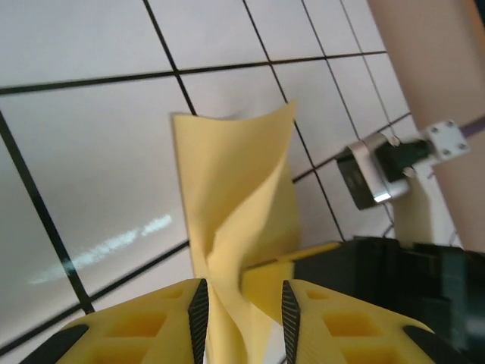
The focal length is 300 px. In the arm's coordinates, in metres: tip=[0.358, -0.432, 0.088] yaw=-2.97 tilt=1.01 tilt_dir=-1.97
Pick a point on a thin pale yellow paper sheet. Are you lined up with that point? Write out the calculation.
Thin pale yellow paper sheet: pixel (239, 202)
Where the gripper would land if it went straight down: (143, 290)
Offset right in the image ≈ 0.057 m
Offset up in the image ≈ 0.054 m
Image right, in the arm's axes = (cos(yaw), sin(yaw)) = (cos(-2.97), sin(-2.97)) = (-0.985, -0.171)
Image up, in the arm's axes = (-sin(yaw), cos(yaw)) = (0.171, -0.985)
Move = offset right · image right + offset up · image up = 0.057 · (-0.985, -0.171) + 0.054 · (0.171, -0.985) = (-0.047, -0.063) m
Goal = tip + move = (0.358, -0.432) + (-0.047, -0.063) = (0.311, -0.495) m
Distance to move = √((-0.047)² + (-0.063)²) = 0.079 m
Lined up (within 0.02 m)? 0.079 ≥ 0.02, so no
